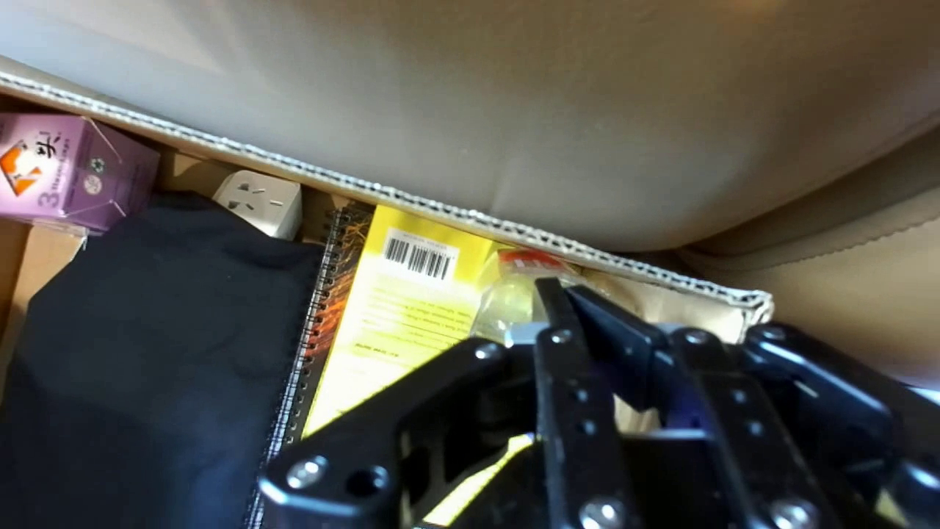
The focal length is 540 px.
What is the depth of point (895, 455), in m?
0.093
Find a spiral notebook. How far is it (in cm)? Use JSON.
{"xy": [305, 339], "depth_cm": 33.5}
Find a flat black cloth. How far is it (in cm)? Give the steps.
Position in the image: (170, 331)
Opposite edges: (19, 338), (276, 414)
Span in the image = √((276 − 19)² + (414 − 338)²) = 268 px
Real span ≈ 17.4 cm
Depth = focal length × real span / span in the image = 540 × 17.4 / 268 = 35.1 cm
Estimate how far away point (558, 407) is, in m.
0.095
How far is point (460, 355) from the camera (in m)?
0.119
